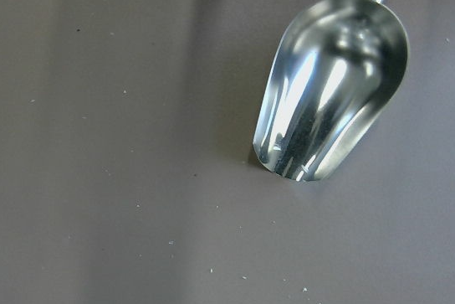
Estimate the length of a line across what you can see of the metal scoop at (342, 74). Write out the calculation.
Actual size: about 9.7 cm
Opposite edges: (277, 51), (394, 94)
Apparent size = sqrt((394 - 277)^2 + (94 - 51)^2) = 125 px
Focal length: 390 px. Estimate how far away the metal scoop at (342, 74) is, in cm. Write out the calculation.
Distance = focal length * actual size / apparent size = 390 * 9.7 / 125 = 30.3 cm
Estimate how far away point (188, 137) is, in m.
0.343
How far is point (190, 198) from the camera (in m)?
0.341
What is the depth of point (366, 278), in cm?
33.2
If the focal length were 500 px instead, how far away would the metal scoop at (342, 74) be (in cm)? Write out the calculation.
Distance = focal length * actual size / apparent size = 500 * 9.7 / 125 = 38.8 cm
